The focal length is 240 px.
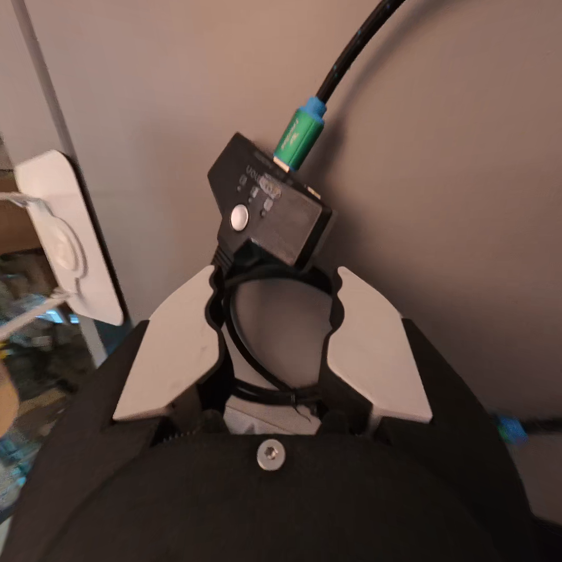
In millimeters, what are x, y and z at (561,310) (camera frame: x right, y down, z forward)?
(134, 14, 118)

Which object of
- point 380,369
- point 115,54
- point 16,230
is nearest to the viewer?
point 380,369

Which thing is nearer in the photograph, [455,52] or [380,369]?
[380,369]

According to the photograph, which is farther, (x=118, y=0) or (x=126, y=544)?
(x=118, y=0)

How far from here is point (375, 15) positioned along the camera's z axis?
0.10 m

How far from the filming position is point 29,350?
8.181 ft

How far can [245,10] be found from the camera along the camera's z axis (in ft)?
0.46

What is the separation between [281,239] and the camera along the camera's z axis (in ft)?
0.43

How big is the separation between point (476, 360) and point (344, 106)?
0.528 feet

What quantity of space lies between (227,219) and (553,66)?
15.5cm

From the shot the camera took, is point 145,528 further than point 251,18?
No

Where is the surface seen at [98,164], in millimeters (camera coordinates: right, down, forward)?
(-189, -120, 252)

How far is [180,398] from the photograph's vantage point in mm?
63

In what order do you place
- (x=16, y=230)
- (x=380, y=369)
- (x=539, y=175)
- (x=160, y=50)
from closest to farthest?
1. (x=380, y=369)
2. (x=539, y=175)
3. (x=160, y=50)
4. (x=16, y=230)

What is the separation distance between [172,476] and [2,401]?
33.1 centimetres

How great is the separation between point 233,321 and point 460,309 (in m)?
0.17

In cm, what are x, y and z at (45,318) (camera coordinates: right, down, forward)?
(-260.0, 41.9, 267.3)

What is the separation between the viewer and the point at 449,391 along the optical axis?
6.6 centimetres

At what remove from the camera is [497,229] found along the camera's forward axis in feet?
0.39

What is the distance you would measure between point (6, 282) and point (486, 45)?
3.68 metres

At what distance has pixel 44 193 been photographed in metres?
0.32

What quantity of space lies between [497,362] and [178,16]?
0.943ft

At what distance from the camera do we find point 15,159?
33.8cm
